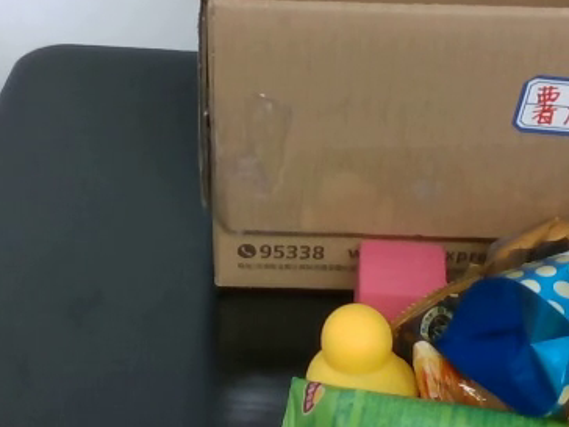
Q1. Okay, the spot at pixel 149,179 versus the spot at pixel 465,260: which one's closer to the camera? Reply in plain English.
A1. Of the spot at pixel 149,179 and the spot at pixel 465,260, the camera is closer to the spot at pixel 465,260.

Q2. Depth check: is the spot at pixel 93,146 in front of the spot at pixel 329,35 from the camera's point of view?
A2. no

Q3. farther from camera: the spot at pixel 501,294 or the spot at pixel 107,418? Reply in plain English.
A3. As for the spot at pixel 501,294 and the spot at pixel 107,418, the farther away is the spot at pixel 107,418.

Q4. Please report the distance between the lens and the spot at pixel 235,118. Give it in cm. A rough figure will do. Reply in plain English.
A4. Seen from the camera, the spot at pixel 235,118 lies at a depth of 37 centimeters.

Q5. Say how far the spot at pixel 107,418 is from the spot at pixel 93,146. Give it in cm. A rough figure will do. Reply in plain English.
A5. The vector from the spot at pixel 107,418 to the spot at pixel 93,146 has a length of 19 centimeters.

